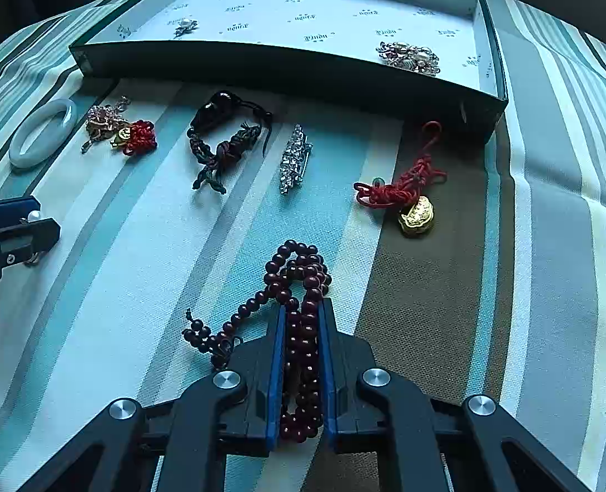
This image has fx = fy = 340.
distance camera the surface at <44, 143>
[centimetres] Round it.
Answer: approximately 20 centimetres
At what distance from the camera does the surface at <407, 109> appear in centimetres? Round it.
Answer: approximately 17 centimetres
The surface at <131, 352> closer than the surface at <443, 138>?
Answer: yes
